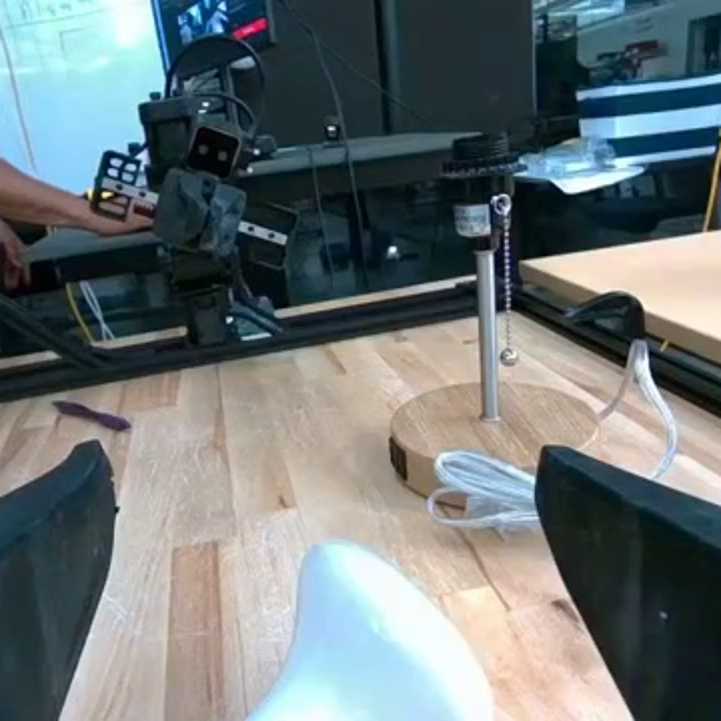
If the next step is backing off from the round wooden disc, which way, right or left in the camera image, should the gripper head? Left
What sign is the round wooden disc's horizontal offset from centre if rightward counts as positive, negative or positive? Positive
